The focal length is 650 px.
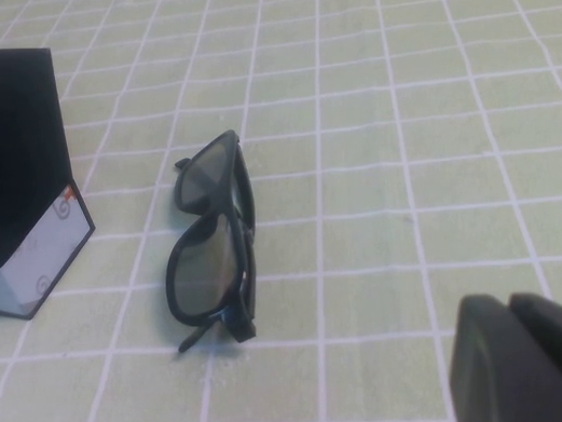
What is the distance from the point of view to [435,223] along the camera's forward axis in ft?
1.08

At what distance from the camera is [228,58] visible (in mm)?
485

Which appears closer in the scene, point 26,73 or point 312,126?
point 26,73

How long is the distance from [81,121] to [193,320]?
8.33 inches

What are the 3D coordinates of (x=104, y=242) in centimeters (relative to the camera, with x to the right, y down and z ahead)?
(-9.7, 1.7, 35.8)

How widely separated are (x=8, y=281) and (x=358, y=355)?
6.80 inches

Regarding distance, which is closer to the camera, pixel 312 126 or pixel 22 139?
pixel 22 139

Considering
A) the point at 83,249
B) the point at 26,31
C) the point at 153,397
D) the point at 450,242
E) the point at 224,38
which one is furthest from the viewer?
the point at 26,31

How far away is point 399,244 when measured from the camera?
0.32 meters

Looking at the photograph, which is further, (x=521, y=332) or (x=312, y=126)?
(x=312, y=126)

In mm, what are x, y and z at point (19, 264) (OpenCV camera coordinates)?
(-129, 27, 320)

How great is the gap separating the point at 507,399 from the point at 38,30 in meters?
0.61

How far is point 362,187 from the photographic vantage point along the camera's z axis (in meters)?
0.36

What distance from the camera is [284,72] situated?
456mm

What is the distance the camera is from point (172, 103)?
1.475 ft

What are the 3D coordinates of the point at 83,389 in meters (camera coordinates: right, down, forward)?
(-0.088, 0.079, 0.288)

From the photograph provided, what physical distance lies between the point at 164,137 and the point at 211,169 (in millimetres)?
82

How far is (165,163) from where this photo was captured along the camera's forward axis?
40.0 centimetres

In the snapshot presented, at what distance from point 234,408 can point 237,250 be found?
7.3cm

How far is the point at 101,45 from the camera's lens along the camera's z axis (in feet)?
1.77

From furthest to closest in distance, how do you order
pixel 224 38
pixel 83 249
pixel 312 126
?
1. pixel 224 38
2. pixel 312 126
3. pixel 83 249

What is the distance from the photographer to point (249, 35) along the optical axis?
507mm

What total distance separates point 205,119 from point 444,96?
151 mm
